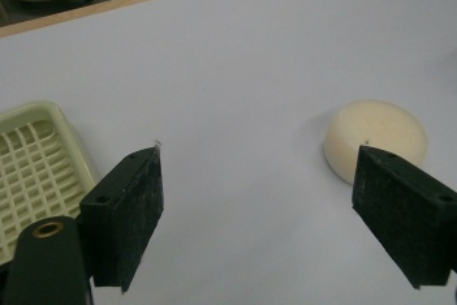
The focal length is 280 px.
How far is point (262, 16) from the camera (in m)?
0.354
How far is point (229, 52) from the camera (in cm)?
30.6
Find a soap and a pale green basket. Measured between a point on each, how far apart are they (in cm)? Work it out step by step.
Soap: pixel (371, 123), depth ≈ 19.9 cm
Pale green basket: pixel (25, 175), depth ≈ 19.6 cm
Offset across the image ≈ 24.5 cm
Depth offset = 19.9 - 19.6 = 0.3 cm
Straight-line distance = sqrt(offset across the image^2 + depth offset^2) = sqrt(24.5^2 + 0.3^2) = 24.5 cm
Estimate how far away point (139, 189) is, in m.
0.081
